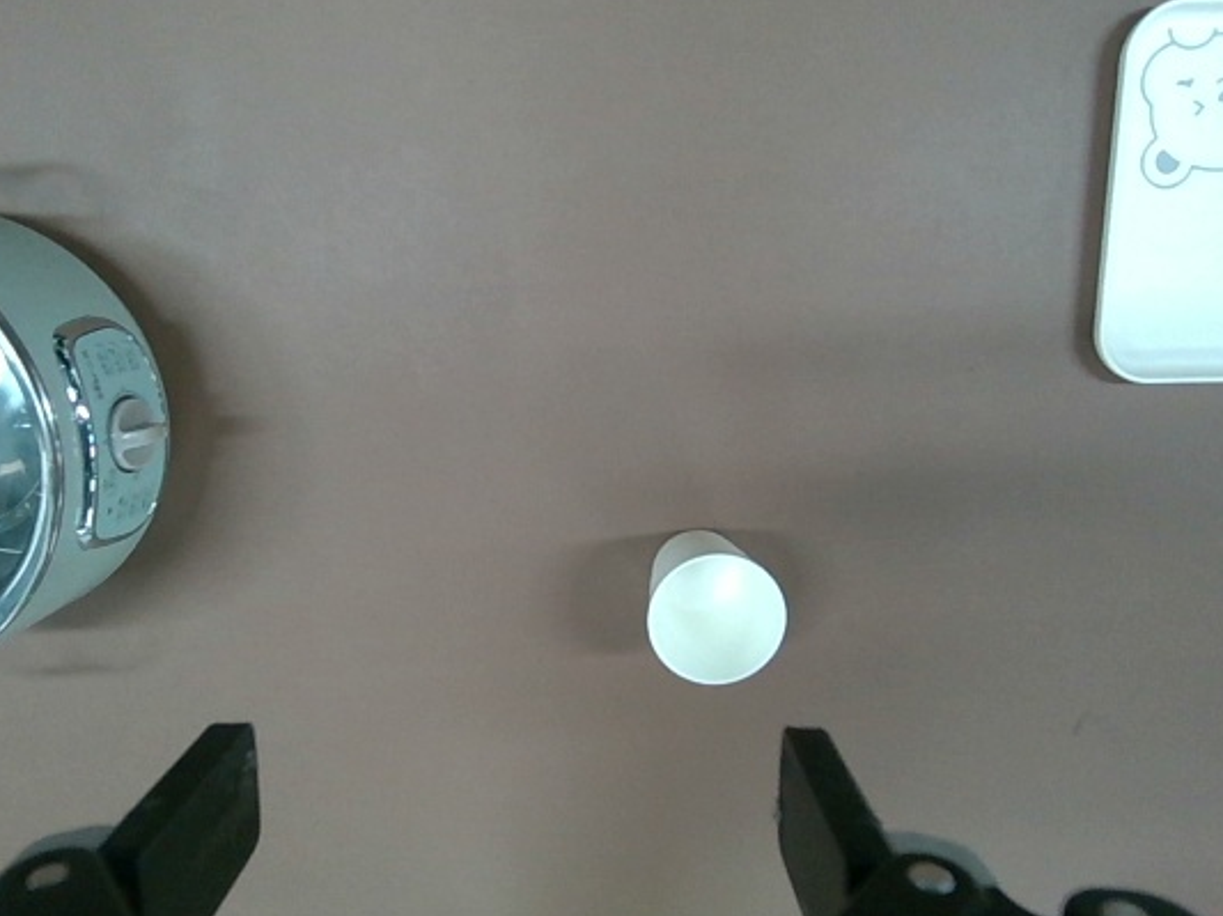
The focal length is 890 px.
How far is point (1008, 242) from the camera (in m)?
0.54
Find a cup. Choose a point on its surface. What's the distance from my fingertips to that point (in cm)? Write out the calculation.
Where the fingertips would meet: at (518, 775), depth ≈ 16.4 cm
Cup: at (717, 607), depth ≈ 49.3 cm
Forward = object depth - fingertip depth = 49.3 - 16.4 = 32.9 cm
Right of the fingertips ≈ 8.9 cm
Down from the fingertips ≈ 3.1 cm
Straight-line distance = √(forward² + right² + down²) = √(32.9² + 8.9² + 3.1²) = 34.2 cm
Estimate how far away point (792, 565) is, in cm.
57.6
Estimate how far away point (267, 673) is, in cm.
59.0
